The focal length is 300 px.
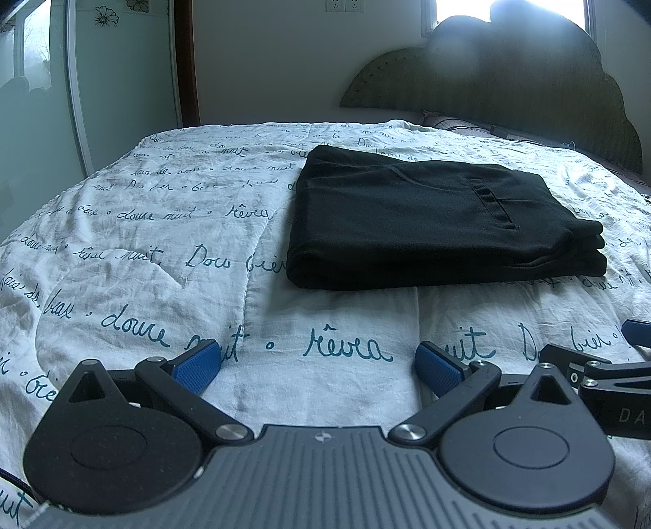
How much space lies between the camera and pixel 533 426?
53 mm

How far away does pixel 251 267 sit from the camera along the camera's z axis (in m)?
0.19

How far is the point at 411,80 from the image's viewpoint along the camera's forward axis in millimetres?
1116

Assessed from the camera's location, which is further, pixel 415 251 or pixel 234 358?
pixel 415 251

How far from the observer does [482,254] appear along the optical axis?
17.6 centimetres

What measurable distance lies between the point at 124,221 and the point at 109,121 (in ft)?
2.85

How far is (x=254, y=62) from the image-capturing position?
1.14 meters

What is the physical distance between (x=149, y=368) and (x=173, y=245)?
144mm

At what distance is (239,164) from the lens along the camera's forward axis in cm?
36.6

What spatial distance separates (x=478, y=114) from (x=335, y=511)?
153.1 cm

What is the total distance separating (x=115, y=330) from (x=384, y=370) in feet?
0.48

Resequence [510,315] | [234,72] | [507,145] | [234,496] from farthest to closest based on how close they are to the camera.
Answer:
[234,72] > [507,145] > [510,315] > [234,496]

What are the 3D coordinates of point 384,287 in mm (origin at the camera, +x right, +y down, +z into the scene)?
(36, 9, 177)

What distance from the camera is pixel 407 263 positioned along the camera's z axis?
17.4cm

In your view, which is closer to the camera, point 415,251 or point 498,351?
point 498,351

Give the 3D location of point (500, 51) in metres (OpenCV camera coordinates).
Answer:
(0.825, -1.037, 0.934)

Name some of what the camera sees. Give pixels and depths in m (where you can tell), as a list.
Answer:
- white quilt (163, 252): 0.199 m
- glass sliding door (37, 101)

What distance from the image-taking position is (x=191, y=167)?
35.5 cm
